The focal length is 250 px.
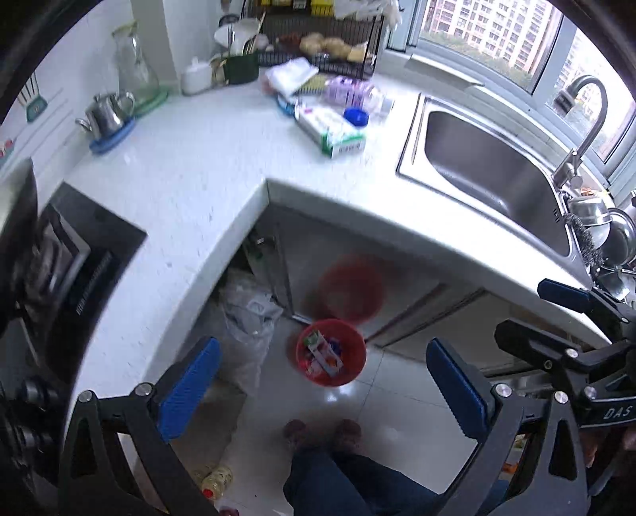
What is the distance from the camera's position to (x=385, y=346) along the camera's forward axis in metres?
0.947

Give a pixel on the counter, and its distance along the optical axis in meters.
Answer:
(206, 166), 0.313 meters

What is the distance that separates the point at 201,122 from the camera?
14.69 inches

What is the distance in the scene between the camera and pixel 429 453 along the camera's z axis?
2.512ft

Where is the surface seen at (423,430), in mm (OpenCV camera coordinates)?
(449, 731, 816)

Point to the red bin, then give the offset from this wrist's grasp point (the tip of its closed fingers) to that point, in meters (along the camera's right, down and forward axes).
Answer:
(331, 352), offset (0.039, 0.285, 0.717)

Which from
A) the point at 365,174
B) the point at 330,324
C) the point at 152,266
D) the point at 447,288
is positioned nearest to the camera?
the point at 152,266

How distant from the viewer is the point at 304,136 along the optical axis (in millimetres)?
353

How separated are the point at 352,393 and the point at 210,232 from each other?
34.49 inches

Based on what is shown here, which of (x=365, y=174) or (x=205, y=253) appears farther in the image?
(x=365, y=174)

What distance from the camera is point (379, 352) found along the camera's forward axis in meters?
0.968

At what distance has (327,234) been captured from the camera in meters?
0.401

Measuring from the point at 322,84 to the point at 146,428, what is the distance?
0.565 meters

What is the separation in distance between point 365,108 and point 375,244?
26.8 cm

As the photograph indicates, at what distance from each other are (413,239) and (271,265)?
0.409m

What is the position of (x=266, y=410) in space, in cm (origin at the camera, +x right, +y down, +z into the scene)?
(-21.5, 57.8, 82.3)

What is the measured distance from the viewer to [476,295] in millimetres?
383

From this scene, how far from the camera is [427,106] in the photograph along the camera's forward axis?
47.6 cm

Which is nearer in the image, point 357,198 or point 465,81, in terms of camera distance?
point 357,198
